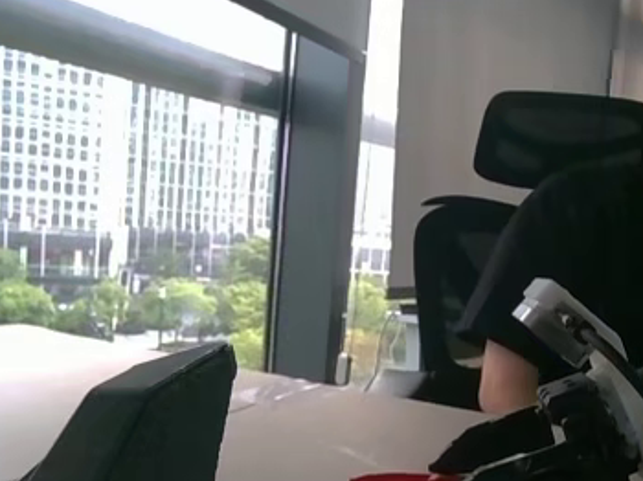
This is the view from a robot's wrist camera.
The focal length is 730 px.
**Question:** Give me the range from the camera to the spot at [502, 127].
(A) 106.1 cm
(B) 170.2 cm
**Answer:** A

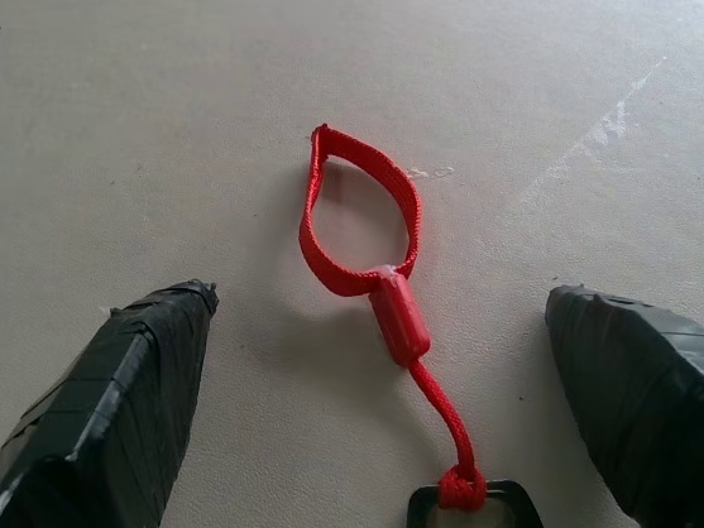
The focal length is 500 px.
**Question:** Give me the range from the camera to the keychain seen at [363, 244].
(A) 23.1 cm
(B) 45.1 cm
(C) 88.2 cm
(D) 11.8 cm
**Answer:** D

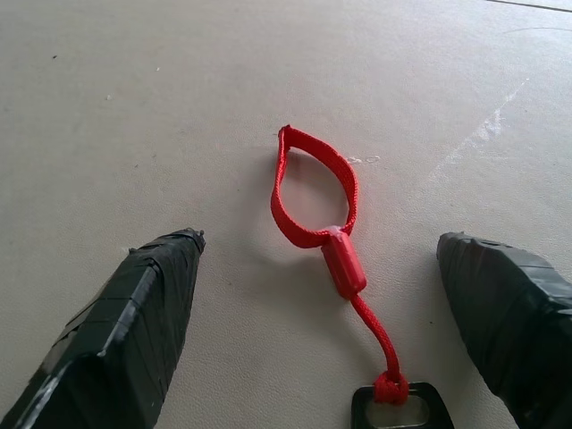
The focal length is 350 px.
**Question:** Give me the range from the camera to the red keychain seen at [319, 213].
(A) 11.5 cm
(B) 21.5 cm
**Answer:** A

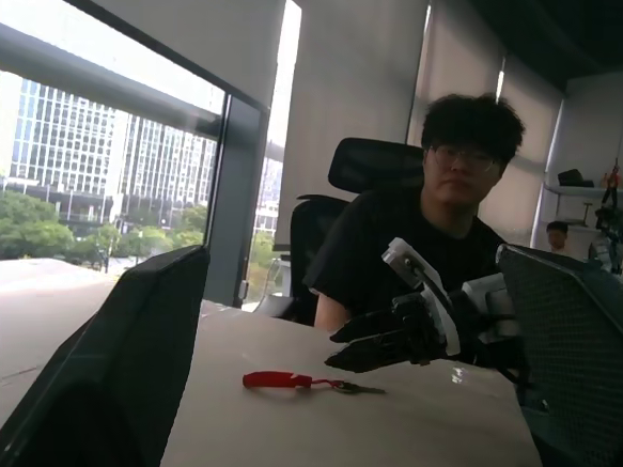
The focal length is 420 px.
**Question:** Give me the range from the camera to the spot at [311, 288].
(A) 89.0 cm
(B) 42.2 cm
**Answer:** A

